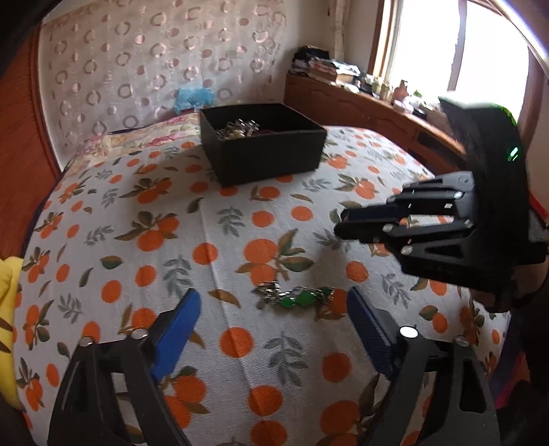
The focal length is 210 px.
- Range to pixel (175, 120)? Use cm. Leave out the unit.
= 108.5
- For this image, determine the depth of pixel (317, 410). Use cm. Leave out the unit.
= 9.3
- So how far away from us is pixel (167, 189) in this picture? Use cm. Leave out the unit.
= 21.0
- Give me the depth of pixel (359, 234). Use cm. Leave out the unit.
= 15.8
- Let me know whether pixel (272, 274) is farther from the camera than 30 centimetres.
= No.
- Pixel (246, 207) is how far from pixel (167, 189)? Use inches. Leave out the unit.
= 3.7
